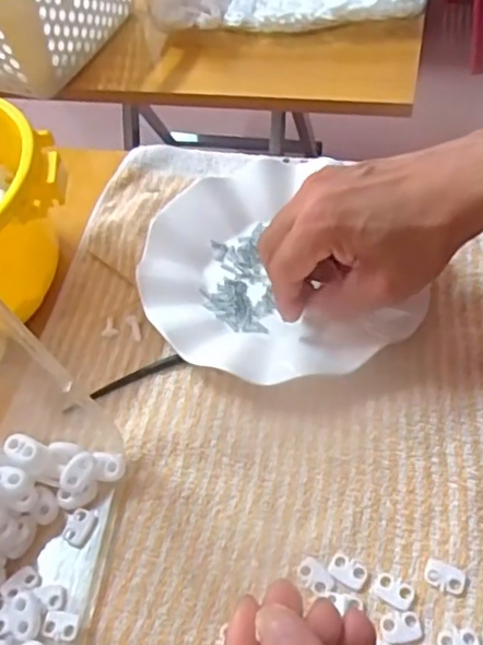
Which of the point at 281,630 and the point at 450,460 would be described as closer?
the point at 281,630

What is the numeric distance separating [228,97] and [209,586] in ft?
1.381

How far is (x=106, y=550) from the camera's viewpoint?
35.1 centimetres

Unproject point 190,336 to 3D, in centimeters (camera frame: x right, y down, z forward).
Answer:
(-3.1, 0.8, 40.7)

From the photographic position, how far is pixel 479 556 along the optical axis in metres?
0.330

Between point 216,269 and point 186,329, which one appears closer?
point 186,329

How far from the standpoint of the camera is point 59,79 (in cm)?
60.5

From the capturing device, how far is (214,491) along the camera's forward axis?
0.365 meters

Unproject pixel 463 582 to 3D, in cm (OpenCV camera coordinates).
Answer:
(10.6, 12.4, 32.2)

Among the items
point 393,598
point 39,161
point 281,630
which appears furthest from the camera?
point 39,161

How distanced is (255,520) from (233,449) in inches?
1.67

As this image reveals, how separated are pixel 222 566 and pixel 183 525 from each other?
0.101ft

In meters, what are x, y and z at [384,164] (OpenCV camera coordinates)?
(0.075, -0.083, 0.350)

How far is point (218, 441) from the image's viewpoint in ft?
1.243

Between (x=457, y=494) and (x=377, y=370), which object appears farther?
(x=377, y=370)

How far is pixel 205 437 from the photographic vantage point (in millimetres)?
380

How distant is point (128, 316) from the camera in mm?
434

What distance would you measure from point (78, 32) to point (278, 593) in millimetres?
532

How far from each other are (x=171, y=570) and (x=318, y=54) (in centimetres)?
48.2

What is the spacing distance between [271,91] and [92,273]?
0.249 m

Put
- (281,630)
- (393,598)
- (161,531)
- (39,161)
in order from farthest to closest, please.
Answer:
(39,161)
(161,531)
(393,598)
(281,630)

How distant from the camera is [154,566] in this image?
13.51 inches

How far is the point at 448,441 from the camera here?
366mm
